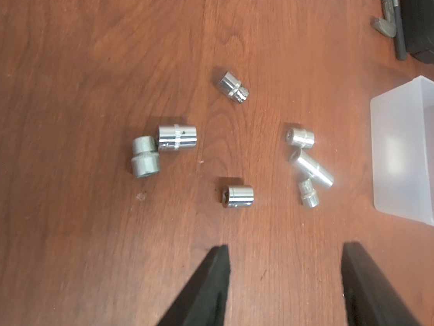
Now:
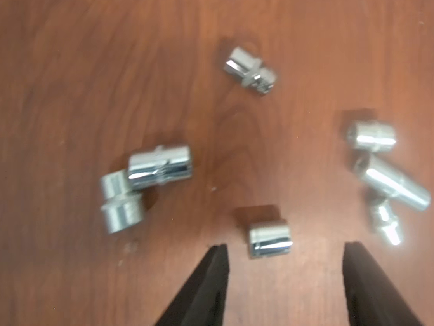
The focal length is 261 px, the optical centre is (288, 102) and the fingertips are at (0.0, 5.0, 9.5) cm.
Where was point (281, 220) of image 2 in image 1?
[247, 185]
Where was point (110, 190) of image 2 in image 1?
[140, 148]
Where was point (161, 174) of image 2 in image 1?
[178, 142]
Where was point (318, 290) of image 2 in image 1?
[265, 241]
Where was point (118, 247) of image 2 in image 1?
[132, 196]
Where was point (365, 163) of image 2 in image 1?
[296, 154]
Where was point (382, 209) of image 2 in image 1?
[306, 184]
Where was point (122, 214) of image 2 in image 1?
[146, 165]
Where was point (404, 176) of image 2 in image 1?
[319, 165]
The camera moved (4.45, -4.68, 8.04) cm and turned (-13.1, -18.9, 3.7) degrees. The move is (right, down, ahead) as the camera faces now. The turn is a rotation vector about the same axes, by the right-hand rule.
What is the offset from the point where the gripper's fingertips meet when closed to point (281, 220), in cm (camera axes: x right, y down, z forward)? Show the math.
In image 1: (247, 185)
Lens distortion: small
With the camera's turn undone = (247, 185) rotated by (13.1, 18.9, -3.7) degrees = (337, 122)
Shift in y = 122 - 220 = -98 px
Pixels from centre = 122 - 102 = 20 px
Depth = (focal length * move down - pixels from centre * move ahead) / shift = (261 * (-4.68) - 20 * 8.04) / (-98) = (-1221.48 - 160.8) / (-98) = -1382.28 / (-98) = 14.1 cm
Right of the camera ~ -0.4 cm
Down from the camera ~ 6.0 cm
Offset = (right, down, depth) - fingertips = (-0.4, 6.0, 14.1) - (0.0, 5.0, 9.5) = (-0.4, 1.0, 4.6) cm
Between the fingers? no
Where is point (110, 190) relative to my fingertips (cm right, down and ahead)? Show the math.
In image 1: (140, 148)
Lens distortion: small
With the camera's turn undone = (140, 148) rotated by (13.1, 18.9, -3.7) degrees = (241, 91)
Shift in x = 241 - 110 = 131 px
Pixels from centre = 241 - 288 = -47 px
Depth = (focal length * move right - pixels from centre * move ahead) / shift = (261 * 4.45 - (-47) * 8.04) / 131 = (1161.45 - (-377.88)) / 131 = 1539.33 / 131 = 11.8 cm
Right of the camera ~ -8.1 cm
Down from the camera ~ 3.7 cm
Offset = (right, down, depth) - fingertips = (-8.1, 3.7, 11.8) - (0.0, 5.0, 9.5) = (-8.1, -1.3, 2.3) cm
Between the fingers? no
